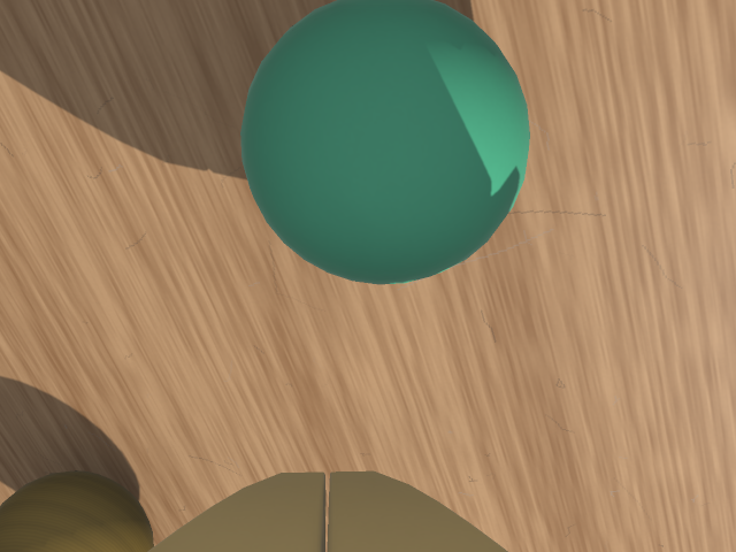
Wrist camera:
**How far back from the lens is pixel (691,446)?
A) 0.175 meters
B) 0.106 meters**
A

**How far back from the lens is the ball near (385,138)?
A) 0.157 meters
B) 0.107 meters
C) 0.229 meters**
B

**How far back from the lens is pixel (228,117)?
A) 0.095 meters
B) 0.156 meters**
B

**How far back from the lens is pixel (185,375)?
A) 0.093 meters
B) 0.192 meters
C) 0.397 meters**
B

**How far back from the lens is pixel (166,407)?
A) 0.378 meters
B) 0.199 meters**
B

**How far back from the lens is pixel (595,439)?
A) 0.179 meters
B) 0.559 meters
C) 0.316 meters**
A

